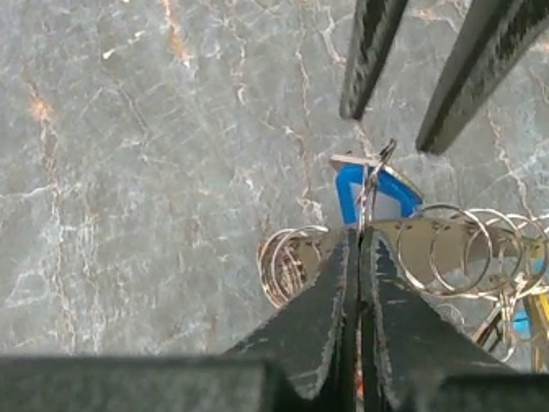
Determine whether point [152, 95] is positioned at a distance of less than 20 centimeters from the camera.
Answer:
No.
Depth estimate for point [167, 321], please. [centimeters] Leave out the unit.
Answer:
35
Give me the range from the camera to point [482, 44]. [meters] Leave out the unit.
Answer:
0.10
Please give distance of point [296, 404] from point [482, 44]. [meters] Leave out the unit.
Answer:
0.08
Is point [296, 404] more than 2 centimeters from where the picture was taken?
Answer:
Yes.
